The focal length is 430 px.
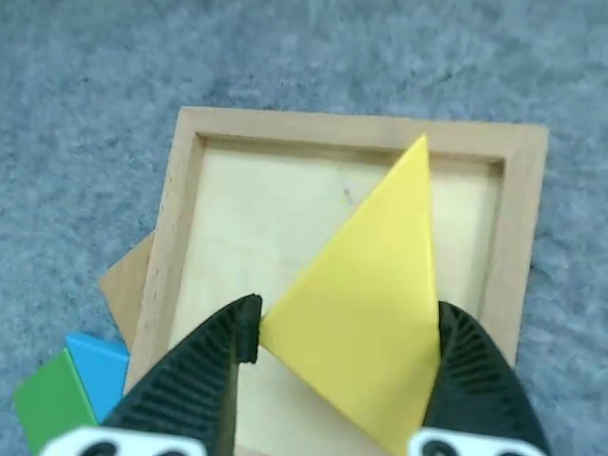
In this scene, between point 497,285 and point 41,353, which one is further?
point 41,353

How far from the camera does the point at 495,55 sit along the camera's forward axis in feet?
0.42

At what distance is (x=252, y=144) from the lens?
0.489ft

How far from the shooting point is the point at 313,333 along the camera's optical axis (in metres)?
0.11

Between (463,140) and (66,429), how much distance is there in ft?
0.55

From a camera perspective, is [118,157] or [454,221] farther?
[118,157]

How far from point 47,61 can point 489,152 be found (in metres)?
0.20

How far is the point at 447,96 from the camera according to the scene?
0.13 m

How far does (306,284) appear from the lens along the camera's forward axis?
0.10m

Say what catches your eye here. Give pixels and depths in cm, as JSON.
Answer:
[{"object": "large yellow triangle", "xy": [370, 314], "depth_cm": 10.4}]

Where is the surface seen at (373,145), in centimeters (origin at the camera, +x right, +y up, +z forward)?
(1.7, 2.5, 12.8)

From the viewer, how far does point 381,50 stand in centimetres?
14.0

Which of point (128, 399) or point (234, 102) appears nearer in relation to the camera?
point (128, 399)

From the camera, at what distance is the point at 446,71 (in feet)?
0.43

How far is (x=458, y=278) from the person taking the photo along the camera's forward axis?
122mm

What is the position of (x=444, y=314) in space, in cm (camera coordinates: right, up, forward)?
(3.2, -2.1, 10.6)

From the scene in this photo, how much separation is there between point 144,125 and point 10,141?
0.08 metres

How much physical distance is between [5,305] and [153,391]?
146 millimetres
